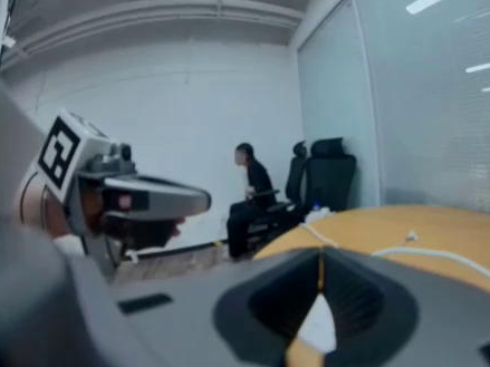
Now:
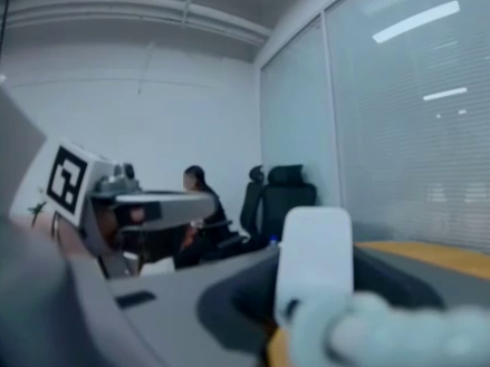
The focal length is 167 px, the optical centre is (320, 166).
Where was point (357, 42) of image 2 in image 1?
[389, 17]
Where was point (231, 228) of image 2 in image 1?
[278, 197]
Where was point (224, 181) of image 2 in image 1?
[271, 156]
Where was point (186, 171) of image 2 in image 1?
[237, 148]
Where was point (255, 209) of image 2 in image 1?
[299, 180]
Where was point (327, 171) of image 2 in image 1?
[366, 142]
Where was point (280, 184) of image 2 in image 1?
[322, 156]
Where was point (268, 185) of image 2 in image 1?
[311, 157]
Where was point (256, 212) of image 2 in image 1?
[300, 183]
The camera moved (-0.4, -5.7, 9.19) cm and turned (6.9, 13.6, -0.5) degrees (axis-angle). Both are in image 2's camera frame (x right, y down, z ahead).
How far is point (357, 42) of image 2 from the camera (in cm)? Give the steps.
Same point in image 1: (389, 17)
Lens distortion: too large to triangulate
Estimated depth ≈ 88.8 cm
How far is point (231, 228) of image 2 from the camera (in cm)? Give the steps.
Same point in image 1: (278, 197)
Lens distortion: too large to triangulate
Estimated depth ≈ 169.9 cm
